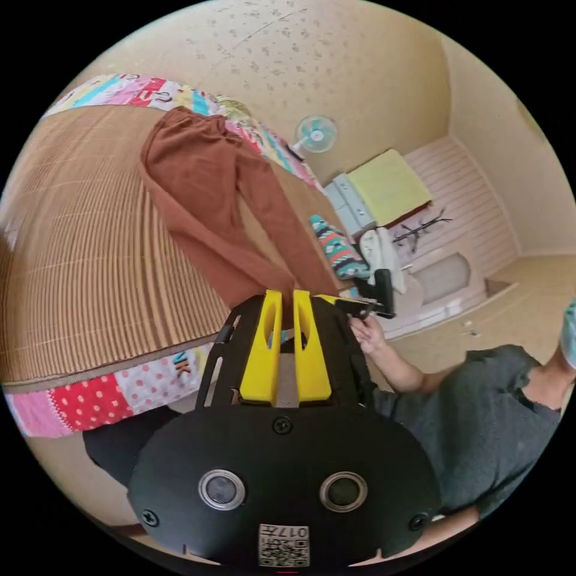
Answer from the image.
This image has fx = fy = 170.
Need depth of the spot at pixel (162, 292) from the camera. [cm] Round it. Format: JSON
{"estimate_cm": 22}
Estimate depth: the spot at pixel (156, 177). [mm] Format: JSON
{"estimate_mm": 262}
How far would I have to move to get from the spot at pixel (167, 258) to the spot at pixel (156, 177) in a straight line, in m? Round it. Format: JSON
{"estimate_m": 0.23}
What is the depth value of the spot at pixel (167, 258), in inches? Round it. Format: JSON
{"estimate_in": 10}
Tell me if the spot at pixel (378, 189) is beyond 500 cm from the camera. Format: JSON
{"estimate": false}
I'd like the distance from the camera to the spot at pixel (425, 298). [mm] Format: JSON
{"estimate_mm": 2241}
